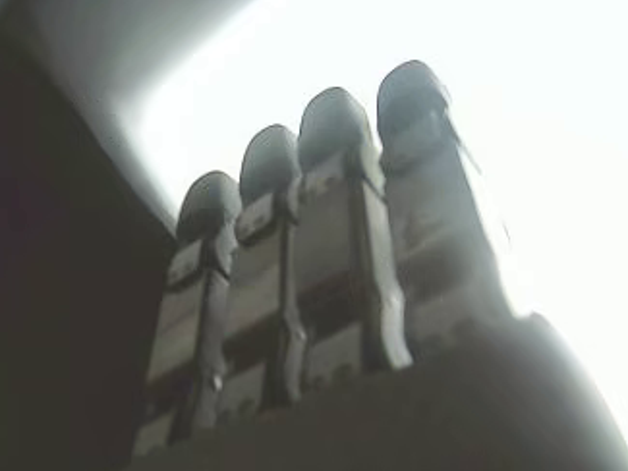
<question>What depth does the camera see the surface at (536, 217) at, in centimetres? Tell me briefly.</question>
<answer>Its depth is about 54.9 centimetres.</answer>
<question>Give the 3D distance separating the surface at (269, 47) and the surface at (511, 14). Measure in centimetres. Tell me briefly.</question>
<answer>I get 19.3 centimetres.</answer>
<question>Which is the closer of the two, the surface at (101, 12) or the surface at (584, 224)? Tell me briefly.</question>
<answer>It's the surface at (584, 224).</answer>
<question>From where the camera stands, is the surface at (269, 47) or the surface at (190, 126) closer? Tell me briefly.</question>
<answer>That would be the surface at (269, 47).</answer>
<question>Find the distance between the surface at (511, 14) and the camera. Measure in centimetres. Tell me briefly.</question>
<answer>About 47.9 centimetres.</answer>
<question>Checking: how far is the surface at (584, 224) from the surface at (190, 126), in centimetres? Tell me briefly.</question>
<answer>Looks like 37.1 centimetres.</answer>
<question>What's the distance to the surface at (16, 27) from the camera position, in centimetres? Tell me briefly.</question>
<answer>That's 68.3 centimetres.</answer>
